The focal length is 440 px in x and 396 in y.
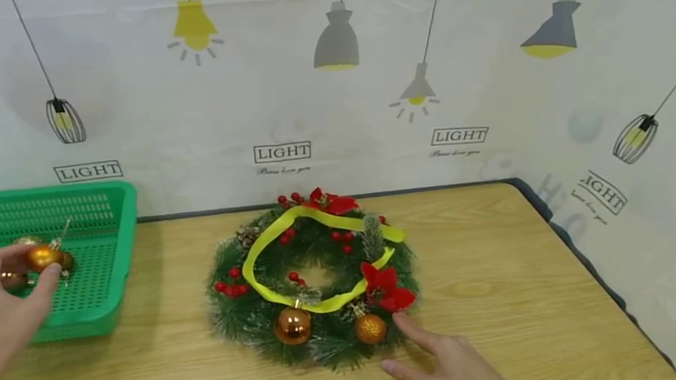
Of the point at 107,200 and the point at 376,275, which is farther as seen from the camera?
the point at 107,200

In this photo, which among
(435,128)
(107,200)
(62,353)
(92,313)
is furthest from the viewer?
(435,128)

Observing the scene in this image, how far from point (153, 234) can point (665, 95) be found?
0.715m

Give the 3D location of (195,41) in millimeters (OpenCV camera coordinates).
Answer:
(-180, -207, 562)

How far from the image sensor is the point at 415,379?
44.9cm

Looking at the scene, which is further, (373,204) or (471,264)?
(373,204)

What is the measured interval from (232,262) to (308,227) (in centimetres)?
14.3

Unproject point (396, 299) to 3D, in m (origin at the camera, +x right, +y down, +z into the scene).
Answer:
(0.073, 0.153, 0.549)

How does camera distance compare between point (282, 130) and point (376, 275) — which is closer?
point (376, 275)

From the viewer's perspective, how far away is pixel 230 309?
1.734 ft

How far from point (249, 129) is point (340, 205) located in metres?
0.187

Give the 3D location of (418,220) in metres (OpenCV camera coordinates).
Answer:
(0.130, 0.056, 0.740)

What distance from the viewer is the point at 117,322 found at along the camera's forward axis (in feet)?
1.808

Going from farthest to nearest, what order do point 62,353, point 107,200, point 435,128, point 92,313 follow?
point 435,128 → point 107,200 → point 62,353 → point 92,313

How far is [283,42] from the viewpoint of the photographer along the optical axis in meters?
0.598

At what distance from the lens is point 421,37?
0.648 metres

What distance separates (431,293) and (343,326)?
6.50 inches

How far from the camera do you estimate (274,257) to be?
620 millimetres

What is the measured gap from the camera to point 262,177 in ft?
2.342

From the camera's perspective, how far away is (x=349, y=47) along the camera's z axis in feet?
2.076

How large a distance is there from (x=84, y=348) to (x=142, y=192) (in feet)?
0.888

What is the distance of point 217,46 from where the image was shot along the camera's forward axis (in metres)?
0.574

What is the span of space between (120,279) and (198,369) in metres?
0.158
